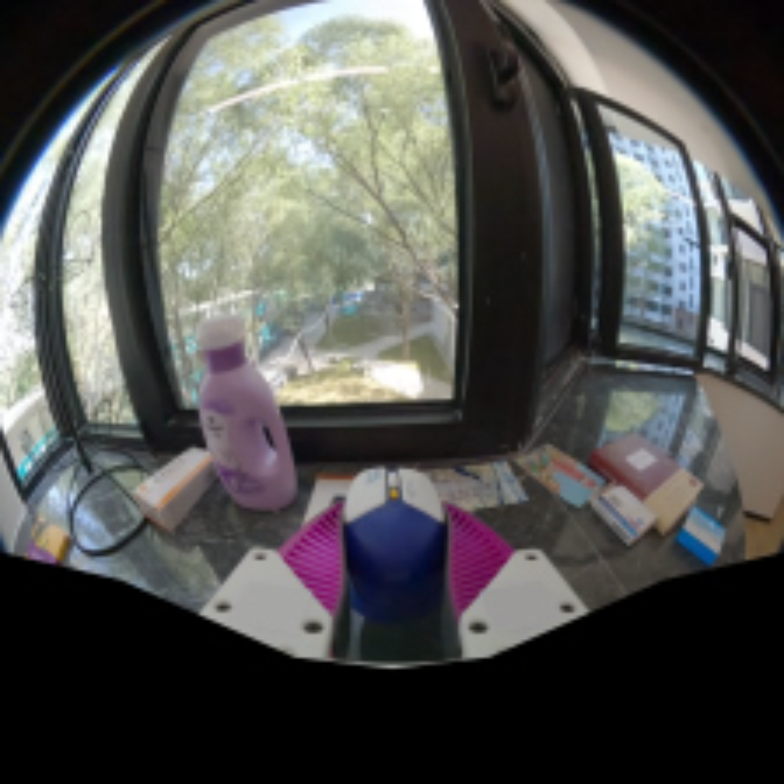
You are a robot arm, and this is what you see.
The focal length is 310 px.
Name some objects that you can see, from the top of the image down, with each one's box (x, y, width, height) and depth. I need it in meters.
purple detergent bottle: [200, 315, 98, 196], 0.343 m
dark red box: [588, 434, 91, 66], 0.364 m
white small box: [133, 448, 84, 84], 0.337 m
white small box: [588, 486, 70, 60], 0.315 m

